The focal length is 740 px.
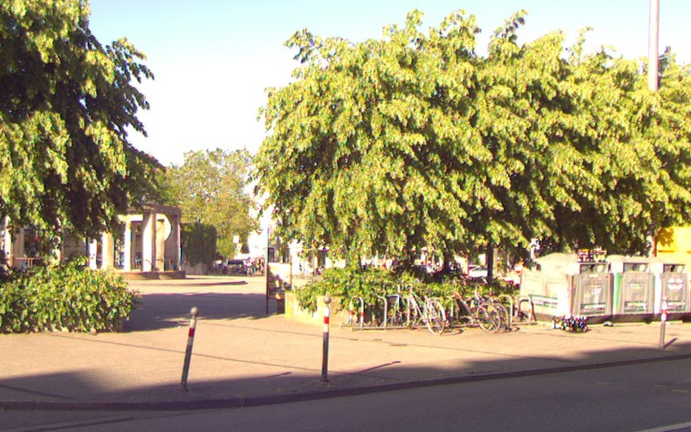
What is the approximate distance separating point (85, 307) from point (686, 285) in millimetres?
15981

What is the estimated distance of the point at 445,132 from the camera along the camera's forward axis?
16341 millimetres

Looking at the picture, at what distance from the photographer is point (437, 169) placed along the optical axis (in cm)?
1699

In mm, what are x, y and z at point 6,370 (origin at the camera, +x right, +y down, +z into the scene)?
(-4323, 1887, 8832)

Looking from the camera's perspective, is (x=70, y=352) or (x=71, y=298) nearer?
(x=70, y=352)

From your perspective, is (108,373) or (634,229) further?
(634,229)

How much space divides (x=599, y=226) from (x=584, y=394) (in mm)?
13447

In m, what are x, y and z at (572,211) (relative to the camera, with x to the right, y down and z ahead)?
(5.74, -0.07, 20.38)

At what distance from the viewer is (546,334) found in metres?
15.2

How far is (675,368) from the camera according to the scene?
11.8 m

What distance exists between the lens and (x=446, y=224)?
55.7 ft

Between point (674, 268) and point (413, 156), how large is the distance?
8063mm

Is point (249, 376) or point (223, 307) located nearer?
point (249, 376)

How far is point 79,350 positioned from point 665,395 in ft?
25.5

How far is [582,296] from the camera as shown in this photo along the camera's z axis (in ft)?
59.9

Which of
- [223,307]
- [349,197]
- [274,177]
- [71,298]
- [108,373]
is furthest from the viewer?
[223,307]

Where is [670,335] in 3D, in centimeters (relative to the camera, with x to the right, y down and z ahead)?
(643, 234, 1608)

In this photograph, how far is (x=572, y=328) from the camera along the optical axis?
54.8 ft

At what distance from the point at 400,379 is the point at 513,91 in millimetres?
10567

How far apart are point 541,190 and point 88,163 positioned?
11.0 meters

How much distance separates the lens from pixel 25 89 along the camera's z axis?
12.6m

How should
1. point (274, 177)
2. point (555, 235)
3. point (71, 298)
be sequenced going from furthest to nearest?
point (555, 235) > point (274, 177) > point (71, 298)

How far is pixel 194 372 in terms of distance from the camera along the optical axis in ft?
30.8
